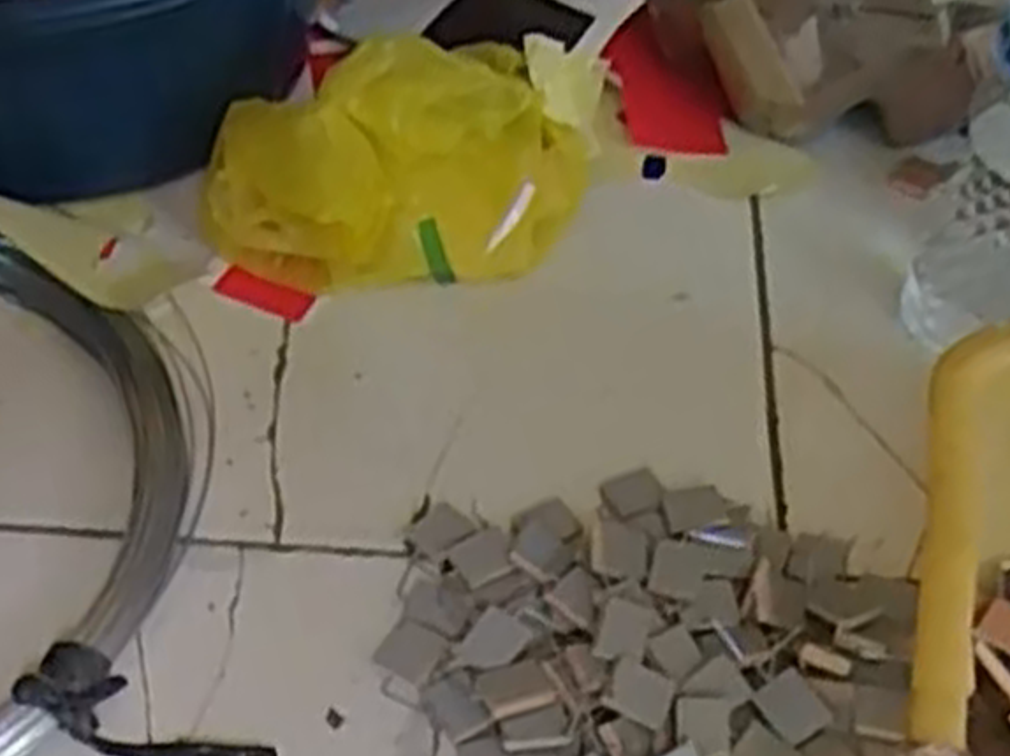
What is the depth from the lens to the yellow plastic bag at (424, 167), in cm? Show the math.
Edges: (206, 167), (592, 167)
Actual size parallel to the image plane ≈ 17.9 cm
Size in the image = 592 − 206 = 386 px
Focal length ≈ 1370 px
Depth = focal length × actual size ÷ size in the image = 1370 × 17.9 ÷ 386 = 63.5 cm
